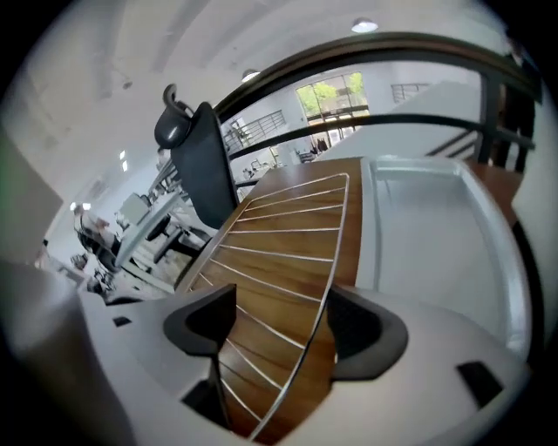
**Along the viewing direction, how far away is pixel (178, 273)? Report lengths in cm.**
124.0

